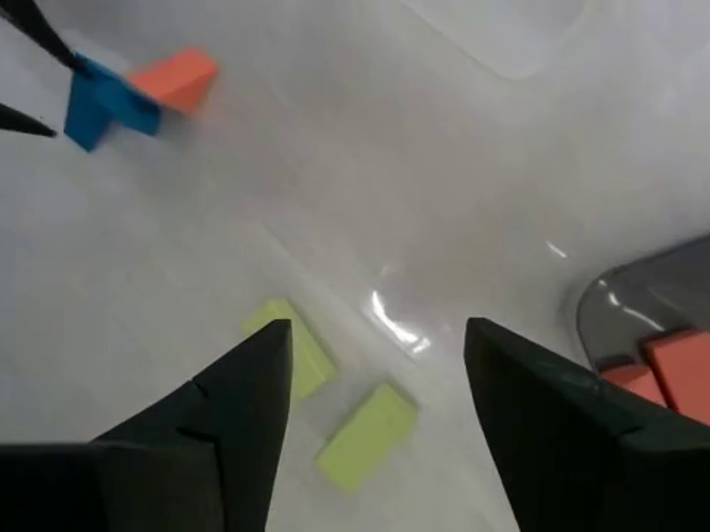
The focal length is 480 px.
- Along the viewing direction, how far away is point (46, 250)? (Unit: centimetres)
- Roughly 37.1 cm
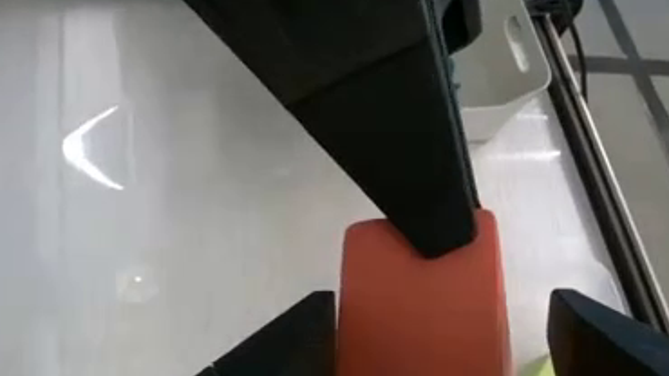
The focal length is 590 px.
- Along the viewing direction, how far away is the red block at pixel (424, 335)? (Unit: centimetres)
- Roughly 9.8 cm
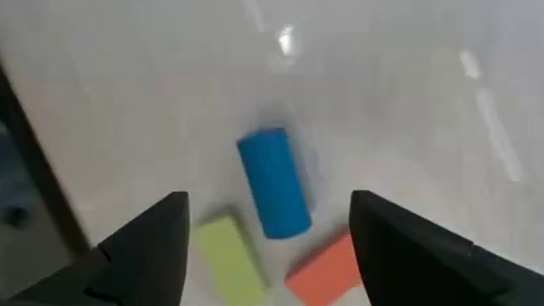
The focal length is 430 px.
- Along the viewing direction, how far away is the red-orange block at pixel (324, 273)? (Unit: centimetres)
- Roughly 28.3 cm
